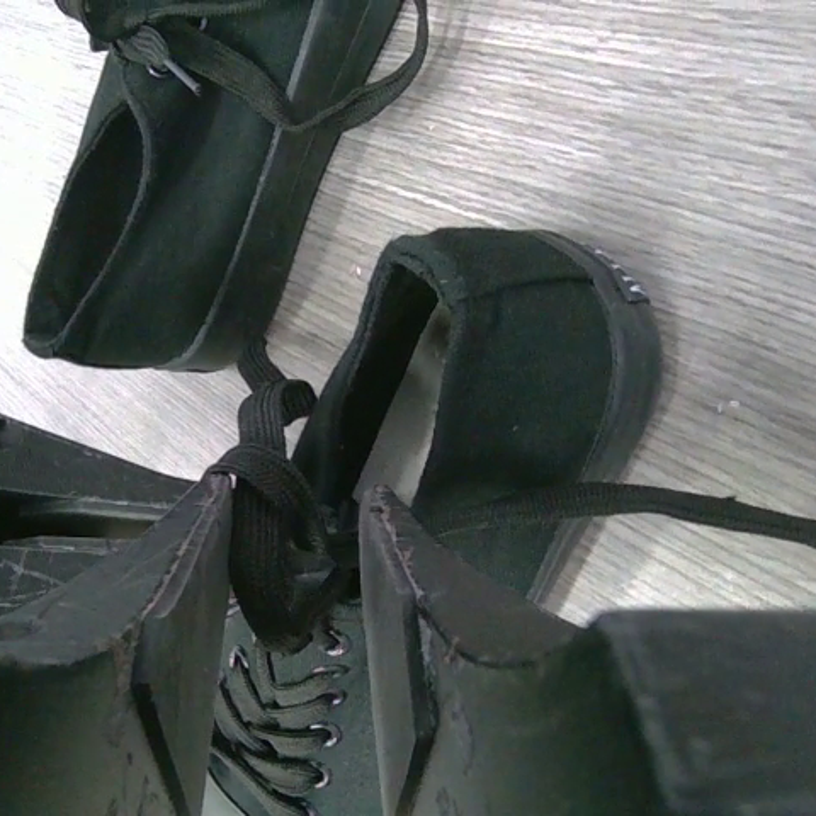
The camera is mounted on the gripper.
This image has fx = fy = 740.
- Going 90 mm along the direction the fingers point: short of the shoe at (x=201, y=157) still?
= yep
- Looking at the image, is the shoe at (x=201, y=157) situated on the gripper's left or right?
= left
